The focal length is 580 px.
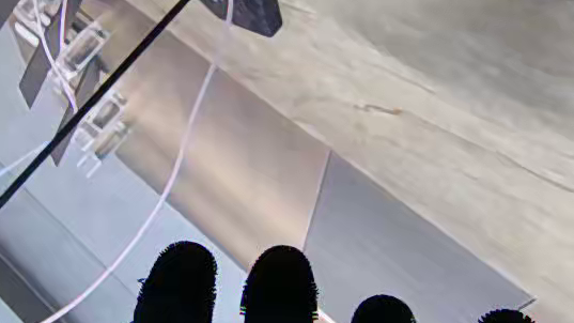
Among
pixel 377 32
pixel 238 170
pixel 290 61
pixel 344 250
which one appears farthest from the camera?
pixel 238 170

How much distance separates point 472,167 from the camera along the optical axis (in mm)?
320

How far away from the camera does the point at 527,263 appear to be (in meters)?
0.387

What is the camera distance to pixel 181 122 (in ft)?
1.968

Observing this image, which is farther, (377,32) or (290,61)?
(290,61)

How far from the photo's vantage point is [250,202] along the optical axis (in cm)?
56.8

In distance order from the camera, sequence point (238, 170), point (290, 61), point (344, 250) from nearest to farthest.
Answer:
point (290, 61)
point (344, 250)
point (238, 170)

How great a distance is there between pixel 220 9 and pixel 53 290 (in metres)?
0.364

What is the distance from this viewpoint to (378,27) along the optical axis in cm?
25.9

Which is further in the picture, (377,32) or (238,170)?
(238,170)

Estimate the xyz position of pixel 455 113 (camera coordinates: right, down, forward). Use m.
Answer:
(0.080, -0.023, 0.279)

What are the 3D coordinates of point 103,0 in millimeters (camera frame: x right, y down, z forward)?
(-214, -186, 661)

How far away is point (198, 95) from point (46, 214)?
0.643 feet

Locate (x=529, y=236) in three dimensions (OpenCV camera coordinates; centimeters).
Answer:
(14.0, 4.3, 34.7)

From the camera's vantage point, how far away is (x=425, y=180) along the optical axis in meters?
0.395

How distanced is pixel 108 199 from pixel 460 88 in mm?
429

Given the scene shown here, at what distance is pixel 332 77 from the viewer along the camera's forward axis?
0.359m

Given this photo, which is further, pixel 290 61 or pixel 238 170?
pixel 238 170

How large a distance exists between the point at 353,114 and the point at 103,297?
0.324 metres

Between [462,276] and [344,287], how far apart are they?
0.332 ft

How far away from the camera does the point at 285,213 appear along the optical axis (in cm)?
55.8

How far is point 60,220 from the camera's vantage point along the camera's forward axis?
1.930ft
